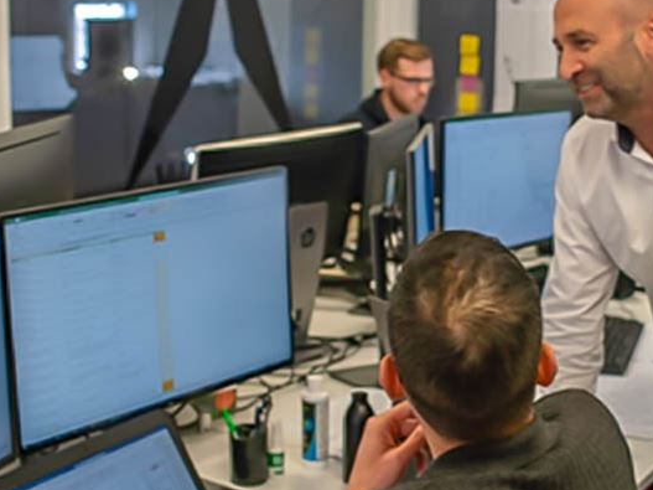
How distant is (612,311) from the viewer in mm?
3363

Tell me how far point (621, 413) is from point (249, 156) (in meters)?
0.93

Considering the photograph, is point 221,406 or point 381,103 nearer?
point 221,406

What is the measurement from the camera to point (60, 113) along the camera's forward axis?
4.32m

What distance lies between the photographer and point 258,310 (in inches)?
84.1

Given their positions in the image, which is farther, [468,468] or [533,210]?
[533,210]

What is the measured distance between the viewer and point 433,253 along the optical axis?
137 centimetres

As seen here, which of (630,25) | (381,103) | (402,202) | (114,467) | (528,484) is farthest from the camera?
(381,103)

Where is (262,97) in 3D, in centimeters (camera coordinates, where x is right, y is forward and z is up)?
(-25, 509, 57)

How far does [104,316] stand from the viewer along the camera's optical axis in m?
1.86

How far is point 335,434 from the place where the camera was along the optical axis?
7.75 feet

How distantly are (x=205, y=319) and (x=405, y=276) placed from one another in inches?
28.7

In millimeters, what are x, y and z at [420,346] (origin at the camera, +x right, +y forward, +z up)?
(96, 1322, -104)

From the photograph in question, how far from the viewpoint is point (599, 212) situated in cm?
232

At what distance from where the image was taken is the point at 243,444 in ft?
7.02

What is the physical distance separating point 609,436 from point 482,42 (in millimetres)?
4013

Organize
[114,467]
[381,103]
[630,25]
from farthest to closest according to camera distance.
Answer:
[381,103], [630,25], [114,467]

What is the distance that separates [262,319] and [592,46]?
724mm

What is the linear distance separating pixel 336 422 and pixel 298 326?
1.74ft

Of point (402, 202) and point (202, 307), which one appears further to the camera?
point (402, 202)

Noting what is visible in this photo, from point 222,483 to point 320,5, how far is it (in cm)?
339

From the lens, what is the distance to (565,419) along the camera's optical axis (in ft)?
4.76

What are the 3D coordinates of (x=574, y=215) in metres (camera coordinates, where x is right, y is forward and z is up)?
(0.45, 2.34, 0.05)
